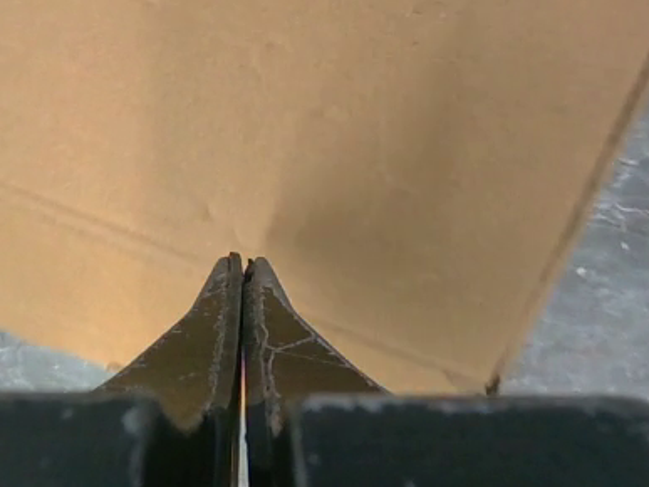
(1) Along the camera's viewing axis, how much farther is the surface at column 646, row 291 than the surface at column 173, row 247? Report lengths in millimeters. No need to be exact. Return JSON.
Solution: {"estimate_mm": 40}
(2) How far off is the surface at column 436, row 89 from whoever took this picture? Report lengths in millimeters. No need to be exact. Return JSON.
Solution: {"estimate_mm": 167}
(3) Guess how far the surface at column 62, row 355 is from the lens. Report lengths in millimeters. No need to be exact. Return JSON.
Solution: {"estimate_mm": 266}
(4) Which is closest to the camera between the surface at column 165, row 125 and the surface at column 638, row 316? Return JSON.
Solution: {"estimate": "surface at column 165, row 125"}
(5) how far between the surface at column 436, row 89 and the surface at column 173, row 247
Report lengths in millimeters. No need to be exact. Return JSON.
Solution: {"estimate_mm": 87}
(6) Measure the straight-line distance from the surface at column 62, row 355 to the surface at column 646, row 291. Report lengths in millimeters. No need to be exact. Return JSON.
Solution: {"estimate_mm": 221}
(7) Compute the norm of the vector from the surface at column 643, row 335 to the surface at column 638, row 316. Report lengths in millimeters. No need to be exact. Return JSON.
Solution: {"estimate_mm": 7}
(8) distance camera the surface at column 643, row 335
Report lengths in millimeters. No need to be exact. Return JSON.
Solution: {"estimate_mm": 238}
